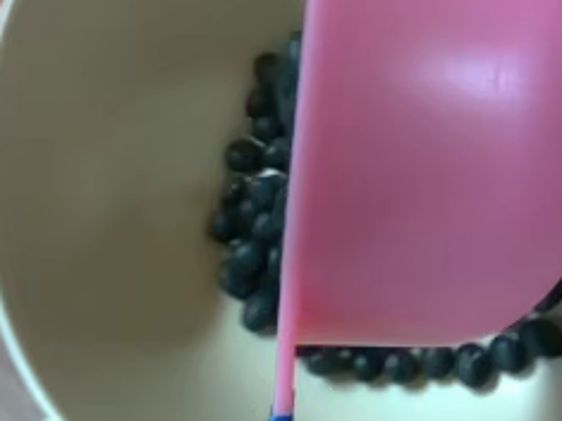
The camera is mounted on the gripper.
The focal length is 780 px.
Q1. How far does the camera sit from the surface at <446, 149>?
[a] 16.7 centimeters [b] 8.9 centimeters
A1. b

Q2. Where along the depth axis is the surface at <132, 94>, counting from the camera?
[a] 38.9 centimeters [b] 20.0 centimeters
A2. b

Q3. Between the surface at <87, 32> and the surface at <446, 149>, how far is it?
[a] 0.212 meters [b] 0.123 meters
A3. b

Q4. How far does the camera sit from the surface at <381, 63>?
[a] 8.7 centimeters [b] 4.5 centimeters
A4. a

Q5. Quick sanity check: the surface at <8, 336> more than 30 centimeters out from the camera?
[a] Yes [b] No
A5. b

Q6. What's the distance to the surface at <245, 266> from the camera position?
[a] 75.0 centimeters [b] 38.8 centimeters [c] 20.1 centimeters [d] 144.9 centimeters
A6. c

